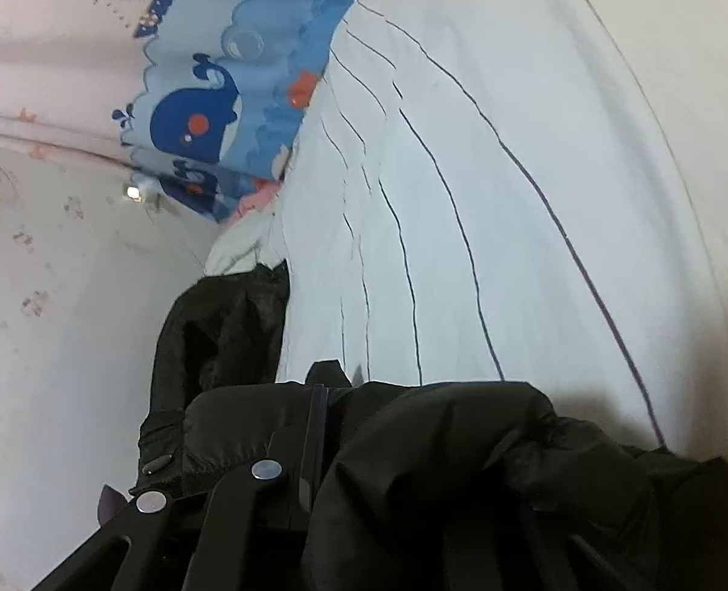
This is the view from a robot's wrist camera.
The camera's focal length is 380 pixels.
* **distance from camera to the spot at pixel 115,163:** 88 centimeters
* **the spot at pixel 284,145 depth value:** 81 centimeters
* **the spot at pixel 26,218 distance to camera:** 104 centimeters
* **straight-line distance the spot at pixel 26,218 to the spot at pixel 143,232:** 58 centimeters
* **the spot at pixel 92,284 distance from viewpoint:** 113 centimeters
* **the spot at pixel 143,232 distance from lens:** 124 centimeters
